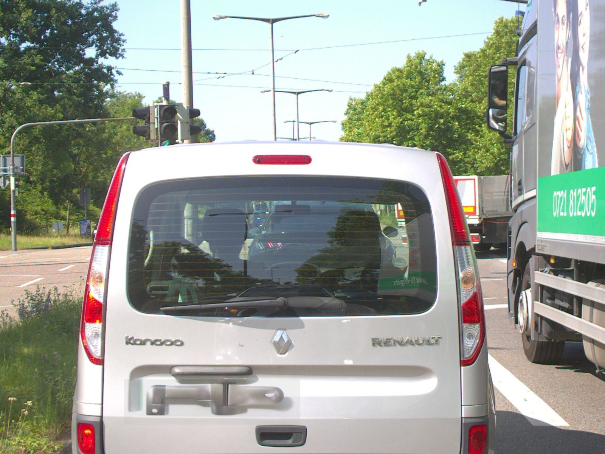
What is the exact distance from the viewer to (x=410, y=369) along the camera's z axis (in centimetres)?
500

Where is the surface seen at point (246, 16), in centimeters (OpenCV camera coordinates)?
(-257, -955, 5916)

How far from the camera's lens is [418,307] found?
5054 millimetres

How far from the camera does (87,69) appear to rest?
74608 mm

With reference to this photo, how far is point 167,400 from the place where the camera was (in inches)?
199

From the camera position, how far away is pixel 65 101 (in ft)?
228

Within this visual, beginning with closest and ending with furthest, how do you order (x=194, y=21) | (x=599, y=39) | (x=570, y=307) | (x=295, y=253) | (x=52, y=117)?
(x=295, y=253) → (x=599, y=39) → (x=570, y=307) → (x=194, y=21) → (x=52, y=117)

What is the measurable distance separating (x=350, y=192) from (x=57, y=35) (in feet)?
231

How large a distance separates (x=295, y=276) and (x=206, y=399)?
0.59 m

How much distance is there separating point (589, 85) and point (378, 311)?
5.27 metres

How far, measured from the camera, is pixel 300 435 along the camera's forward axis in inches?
195

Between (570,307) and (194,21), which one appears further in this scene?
(194,21)

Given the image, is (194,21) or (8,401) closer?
(8,401)

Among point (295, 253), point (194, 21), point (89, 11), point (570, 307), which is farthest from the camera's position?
point (89, 11)

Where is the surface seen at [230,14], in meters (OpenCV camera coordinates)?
(-3.28, -9.63, 59.13)

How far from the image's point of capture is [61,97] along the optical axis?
71.1m

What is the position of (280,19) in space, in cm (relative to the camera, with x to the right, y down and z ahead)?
(-104, -945, 5930)

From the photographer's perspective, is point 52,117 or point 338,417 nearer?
point 338,417

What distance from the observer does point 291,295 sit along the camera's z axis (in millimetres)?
5037

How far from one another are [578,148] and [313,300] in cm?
557

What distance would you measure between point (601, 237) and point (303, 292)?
4637 mm

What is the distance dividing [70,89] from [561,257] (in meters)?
64.2

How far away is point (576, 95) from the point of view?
10292mm
